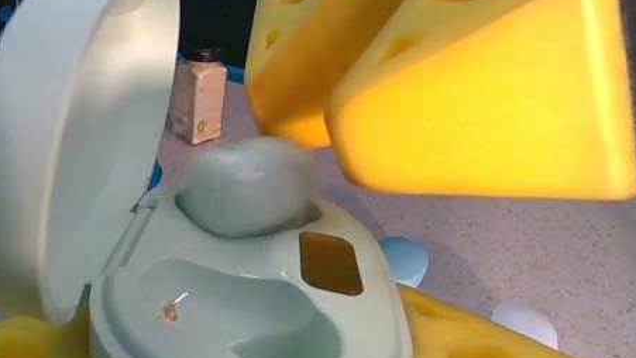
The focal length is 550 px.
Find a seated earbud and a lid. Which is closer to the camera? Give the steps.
Seated earbud: at (250, 188), depth: about 8.0 cm
Lid: at (43, 227), depth: about 4.8 cm
Depths: 4.8 < 8.0
Closer to the camera: lid
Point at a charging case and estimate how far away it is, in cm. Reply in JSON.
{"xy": [263, 344], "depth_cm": 6.6}
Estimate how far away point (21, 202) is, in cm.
4.7
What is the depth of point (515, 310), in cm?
36.5
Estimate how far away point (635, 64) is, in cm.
6.6
